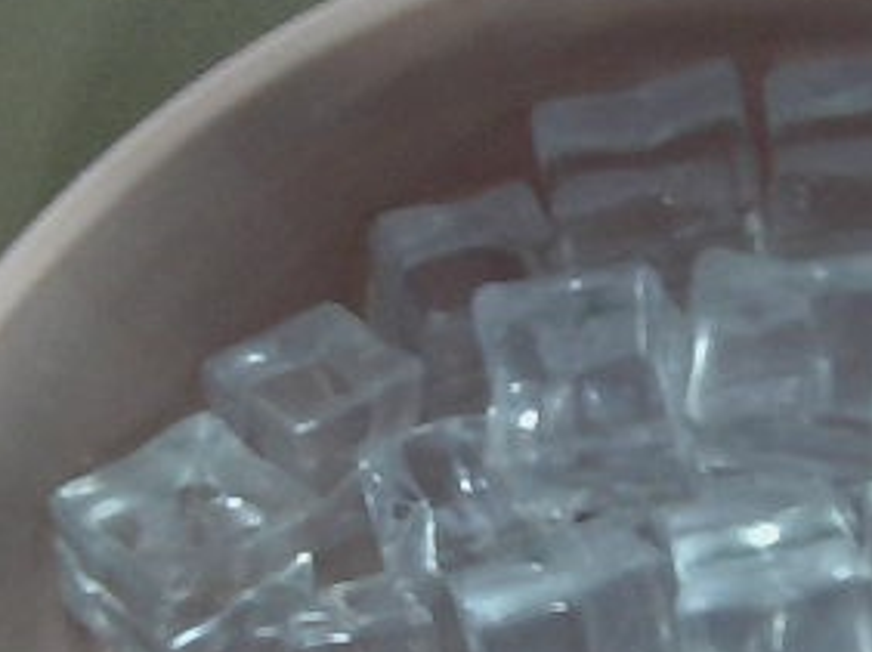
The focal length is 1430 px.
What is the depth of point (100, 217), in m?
0.123
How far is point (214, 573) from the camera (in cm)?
17.4
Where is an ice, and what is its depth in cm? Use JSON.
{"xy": [808, 344], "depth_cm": 16.3}
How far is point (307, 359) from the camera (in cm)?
17.9
